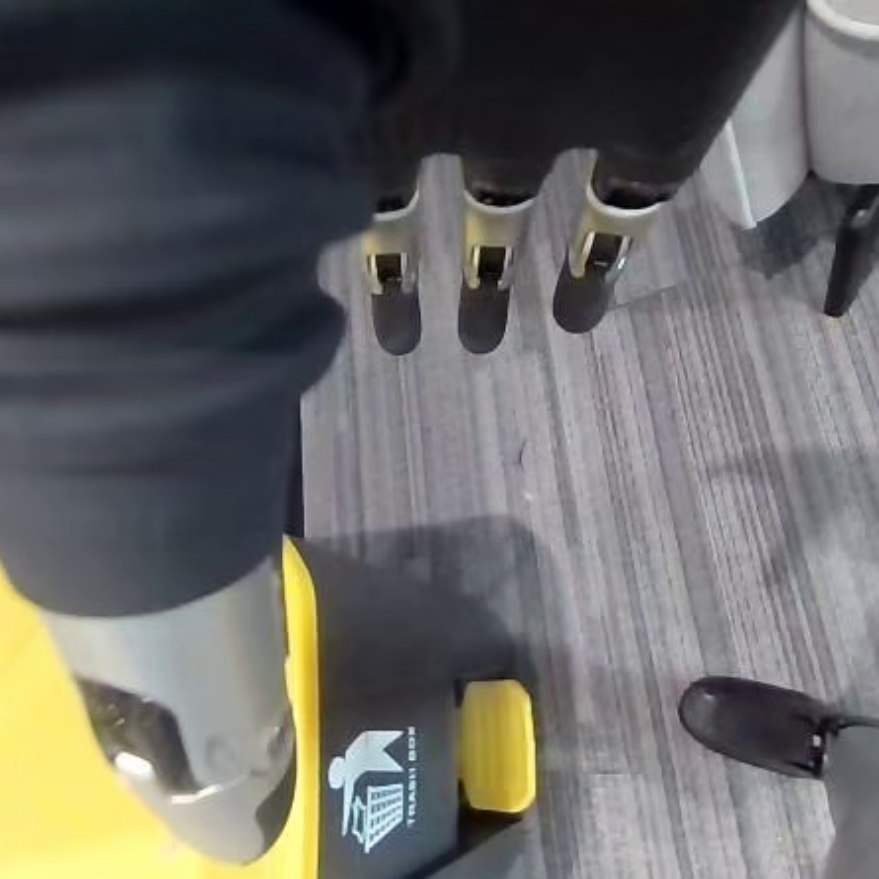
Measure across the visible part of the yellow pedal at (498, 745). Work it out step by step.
True size ≈ 12.0 cm
Opposite edges: (498, 682), (498, 810)
Size in pixels = 810 - 682 = 128 px
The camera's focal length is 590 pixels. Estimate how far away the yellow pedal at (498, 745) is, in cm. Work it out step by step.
Distance from the camera = focal length · true size / size in pixels = 590 · 12.0 / 128 = 55.3 cm
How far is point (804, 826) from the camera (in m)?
0.51
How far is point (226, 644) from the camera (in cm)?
7.3
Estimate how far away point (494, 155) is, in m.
0.09
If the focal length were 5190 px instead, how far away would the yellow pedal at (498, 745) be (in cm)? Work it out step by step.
Distance from the camera = focal length · true size / size in pixels = 5190 · 12.0 / 128 = 486.6 cm
